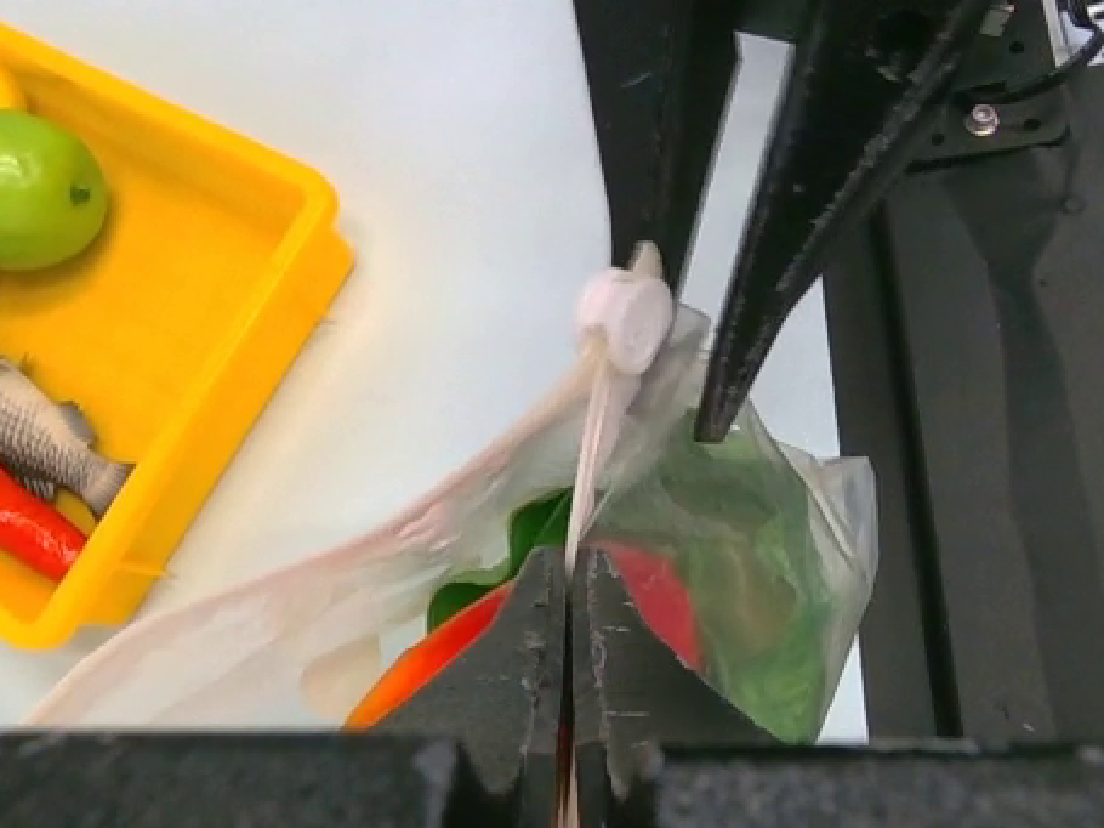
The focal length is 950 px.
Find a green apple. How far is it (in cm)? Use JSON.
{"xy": [15, 185], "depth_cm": 47.0}
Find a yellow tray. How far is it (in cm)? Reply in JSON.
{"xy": [171, 331], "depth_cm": 50.3}
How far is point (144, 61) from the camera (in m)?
0.554
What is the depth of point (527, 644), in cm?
10.3
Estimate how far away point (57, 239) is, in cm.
49.2
